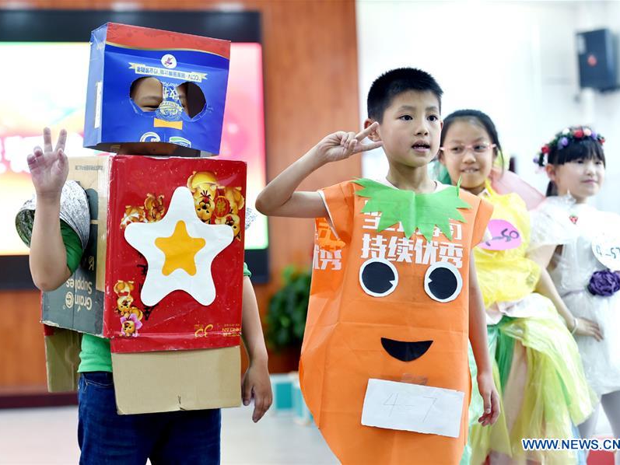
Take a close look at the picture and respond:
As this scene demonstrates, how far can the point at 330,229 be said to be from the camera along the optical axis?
66.0 inches

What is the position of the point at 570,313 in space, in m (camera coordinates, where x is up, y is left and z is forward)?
(-0.27, -0.88, 2.52)

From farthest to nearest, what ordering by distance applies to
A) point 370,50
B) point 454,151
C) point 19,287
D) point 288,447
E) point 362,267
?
point 370,50 → point 19,287 → point 288,447 → point 454,151 → point 362,267

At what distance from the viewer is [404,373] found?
1551 millimetres

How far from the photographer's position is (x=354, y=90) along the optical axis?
5508 millimetres

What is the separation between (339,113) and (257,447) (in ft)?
8.76

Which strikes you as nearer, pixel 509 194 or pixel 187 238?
pixel 187 238

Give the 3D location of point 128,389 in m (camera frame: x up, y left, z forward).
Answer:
(-0.27, 0.31, 1.27)

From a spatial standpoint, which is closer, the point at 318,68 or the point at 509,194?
the point at 509,194

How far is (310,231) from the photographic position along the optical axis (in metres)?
5.45

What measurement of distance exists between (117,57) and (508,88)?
5907 mm

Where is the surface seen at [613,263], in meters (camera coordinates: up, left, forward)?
(-0.10, -1.03, 2.54)

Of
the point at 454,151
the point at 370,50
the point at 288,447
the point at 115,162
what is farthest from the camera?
the point at 370,50

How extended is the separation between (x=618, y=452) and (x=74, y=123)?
13.0 ft

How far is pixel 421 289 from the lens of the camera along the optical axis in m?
1.56

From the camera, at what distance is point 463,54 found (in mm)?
6593

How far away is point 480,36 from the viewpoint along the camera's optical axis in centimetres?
665

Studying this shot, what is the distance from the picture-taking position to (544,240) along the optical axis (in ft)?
8.27

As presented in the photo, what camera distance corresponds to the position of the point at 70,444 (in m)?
3.87

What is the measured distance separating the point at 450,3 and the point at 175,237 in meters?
5.80

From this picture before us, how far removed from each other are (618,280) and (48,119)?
12.8 feet

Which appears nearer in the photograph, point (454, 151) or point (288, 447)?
point (454, 151)

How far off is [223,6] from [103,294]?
440 centimetres
